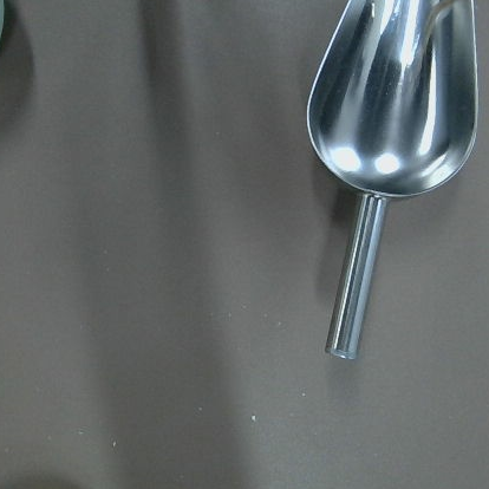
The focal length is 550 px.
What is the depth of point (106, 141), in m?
0.368
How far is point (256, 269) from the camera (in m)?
0.362
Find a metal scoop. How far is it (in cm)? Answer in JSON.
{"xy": [392, 106], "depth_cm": 33.0}
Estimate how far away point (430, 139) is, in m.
0.323
